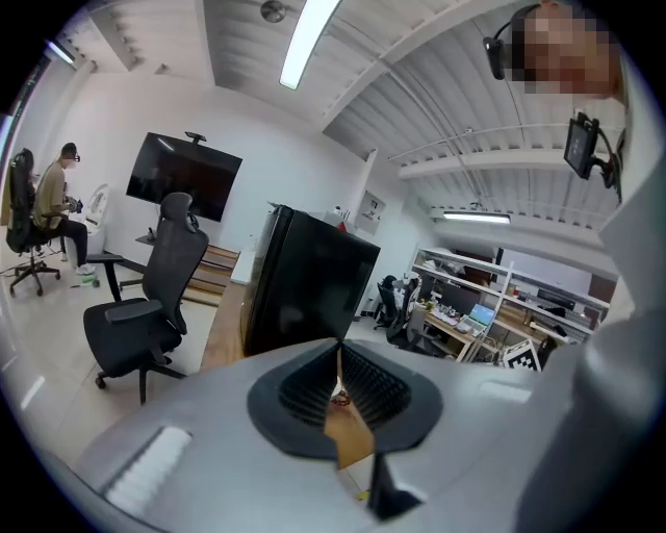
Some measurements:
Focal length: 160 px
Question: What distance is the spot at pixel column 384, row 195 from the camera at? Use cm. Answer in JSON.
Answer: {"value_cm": 243.5}

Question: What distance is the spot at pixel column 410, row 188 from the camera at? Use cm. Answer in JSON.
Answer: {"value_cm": 288.5}

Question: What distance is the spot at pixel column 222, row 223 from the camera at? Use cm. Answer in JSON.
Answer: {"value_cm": 163.2}

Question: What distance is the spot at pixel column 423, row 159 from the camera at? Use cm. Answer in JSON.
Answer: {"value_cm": 201.6}

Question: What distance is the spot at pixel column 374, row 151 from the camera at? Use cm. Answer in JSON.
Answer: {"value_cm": 223.5}

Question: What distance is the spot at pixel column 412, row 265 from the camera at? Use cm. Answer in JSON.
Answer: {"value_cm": 339.8}

